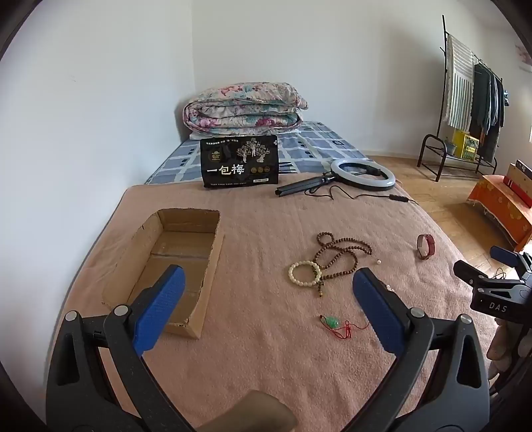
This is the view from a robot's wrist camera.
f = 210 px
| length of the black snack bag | 234 mm |
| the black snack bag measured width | 149 mm |
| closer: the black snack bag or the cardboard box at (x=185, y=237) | the cardboard box |
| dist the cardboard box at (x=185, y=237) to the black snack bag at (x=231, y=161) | 275 mm |
